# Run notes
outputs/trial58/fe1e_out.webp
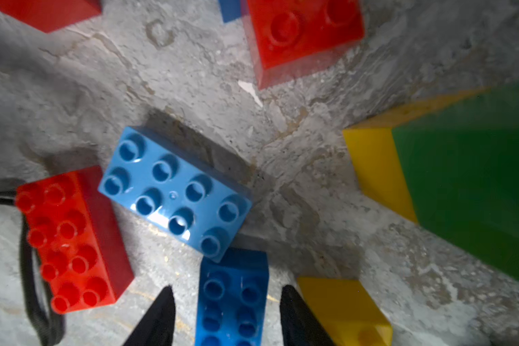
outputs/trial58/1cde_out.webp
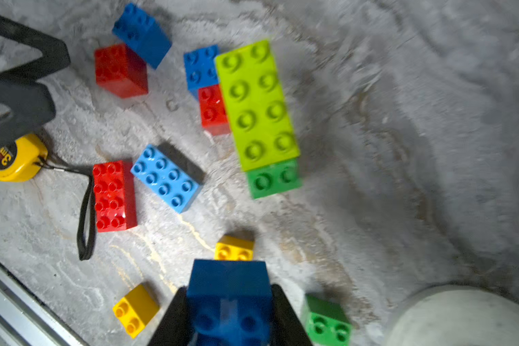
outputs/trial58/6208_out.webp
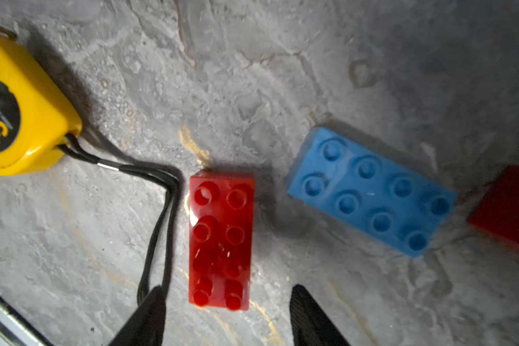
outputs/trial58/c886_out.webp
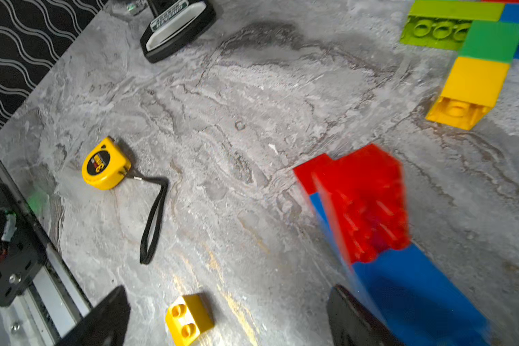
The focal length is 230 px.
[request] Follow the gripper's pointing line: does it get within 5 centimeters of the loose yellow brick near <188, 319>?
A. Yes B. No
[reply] B
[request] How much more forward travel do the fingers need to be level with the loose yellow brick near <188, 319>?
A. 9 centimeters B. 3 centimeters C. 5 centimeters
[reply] C
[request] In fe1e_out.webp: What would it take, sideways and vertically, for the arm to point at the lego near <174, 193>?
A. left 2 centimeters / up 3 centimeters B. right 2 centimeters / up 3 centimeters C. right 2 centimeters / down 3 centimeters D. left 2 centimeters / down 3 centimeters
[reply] A
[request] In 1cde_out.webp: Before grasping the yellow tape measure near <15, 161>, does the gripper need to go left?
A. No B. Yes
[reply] B
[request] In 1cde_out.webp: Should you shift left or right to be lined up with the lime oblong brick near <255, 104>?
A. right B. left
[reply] A
